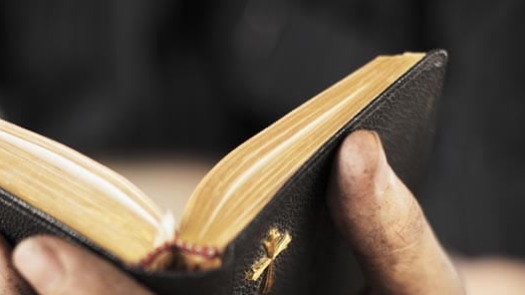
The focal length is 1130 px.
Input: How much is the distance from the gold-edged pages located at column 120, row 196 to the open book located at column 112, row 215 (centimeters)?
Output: 0.6 cm
